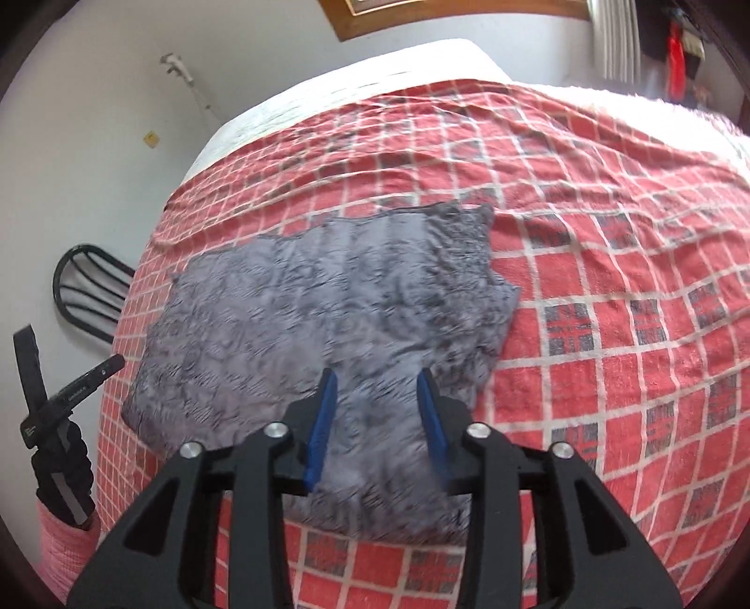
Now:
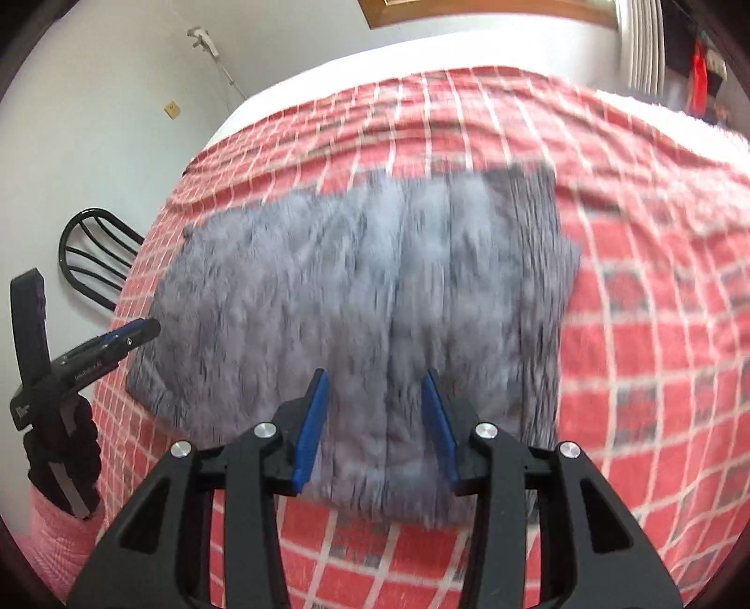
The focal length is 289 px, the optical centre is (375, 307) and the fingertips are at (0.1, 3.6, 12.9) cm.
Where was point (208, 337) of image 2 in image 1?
[190, 369]
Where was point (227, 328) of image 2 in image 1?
[205, 362]
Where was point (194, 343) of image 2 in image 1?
[179, 374]
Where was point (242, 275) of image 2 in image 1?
[218, 317]
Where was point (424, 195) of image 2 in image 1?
[369, 239]
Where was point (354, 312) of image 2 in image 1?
[300, 352]
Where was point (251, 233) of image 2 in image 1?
[225, 278]
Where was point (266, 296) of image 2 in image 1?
[236, 335]
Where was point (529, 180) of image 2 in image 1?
[465, 220]
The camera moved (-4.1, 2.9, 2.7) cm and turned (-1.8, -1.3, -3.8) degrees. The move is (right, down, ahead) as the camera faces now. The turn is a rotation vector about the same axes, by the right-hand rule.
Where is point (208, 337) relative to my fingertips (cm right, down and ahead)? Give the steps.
Match in image 1: (190, 369)
Lens distortion: too large to triangulate
Depth by eye ≈ 25.3 cm
Right of the camera ≈ -16.6 cm
Down from the camera ≈ 3.0 cm
Offset = (right, down, depth) − fingertips = (-16.6, 3.0, 25.3) − (0.1, 3.6, 12.9) = (-16.7, -0.6, 12.4) cm
If I closed now, would that point be between the fingertips? no
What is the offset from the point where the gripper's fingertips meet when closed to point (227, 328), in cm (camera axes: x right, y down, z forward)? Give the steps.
Match in image 1: (205, 362)
Lens distortion: too large to triangulate
Depth by eye ≈ 24.7 cm
Right of the camera ≈ -14.0 cm
Down from the camera ≈ 2.0 cm
Offset = (right, down, depth) − fingertips = (-14.0, 2.0, 24.7) − (0.1, 3.6, 12.9) = (-14.1, -1.6, 11.8) cm
If I closed now, would that point be between the fingertips? no
